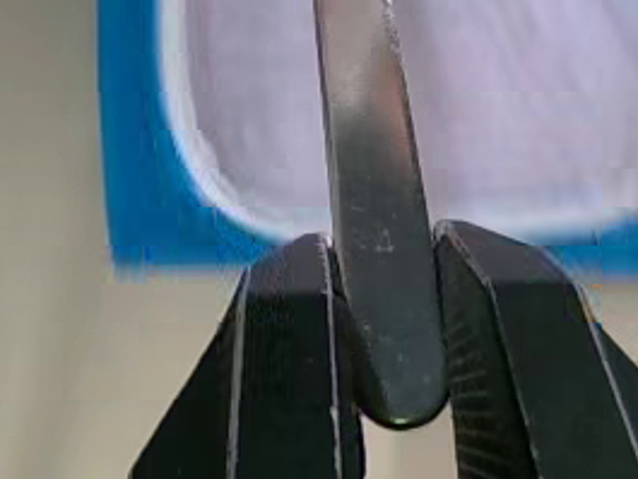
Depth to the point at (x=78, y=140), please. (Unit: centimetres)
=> 13.2 cm
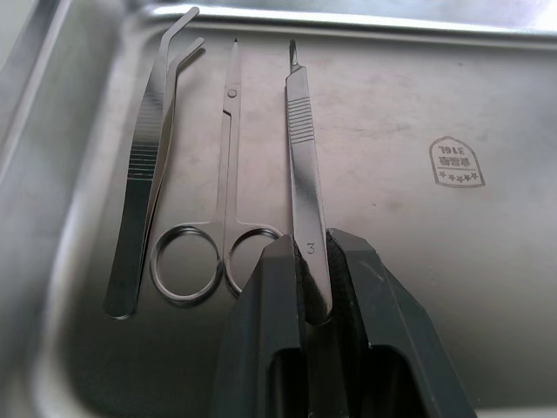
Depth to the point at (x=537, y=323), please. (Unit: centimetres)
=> 10.0 cm
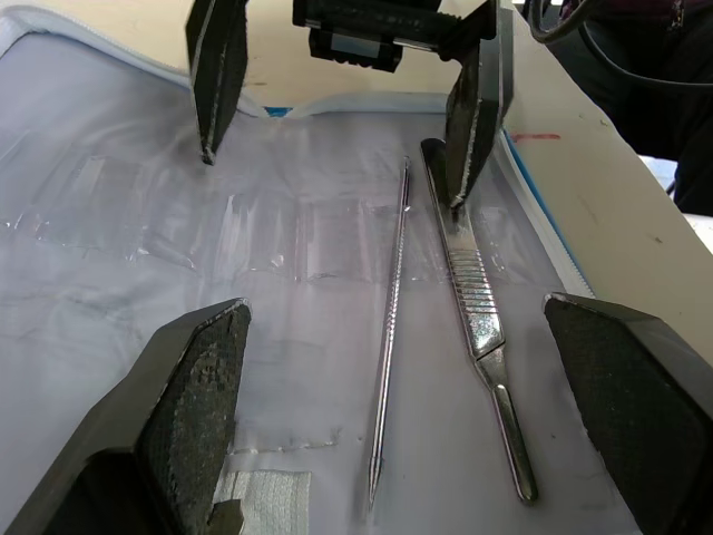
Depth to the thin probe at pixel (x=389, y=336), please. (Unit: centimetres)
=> 9.9 cm
